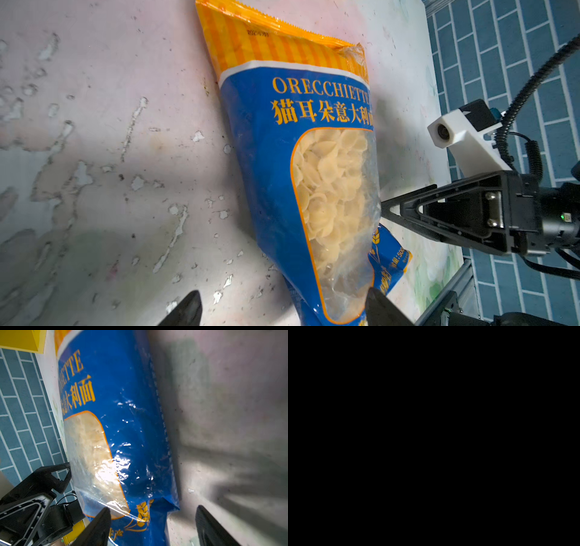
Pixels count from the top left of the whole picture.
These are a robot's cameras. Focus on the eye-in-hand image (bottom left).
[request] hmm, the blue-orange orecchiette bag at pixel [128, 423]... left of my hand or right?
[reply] Confirmed: left.
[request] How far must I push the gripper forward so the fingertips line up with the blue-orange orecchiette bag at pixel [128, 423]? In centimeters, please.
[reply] 1.8 cm ahead.
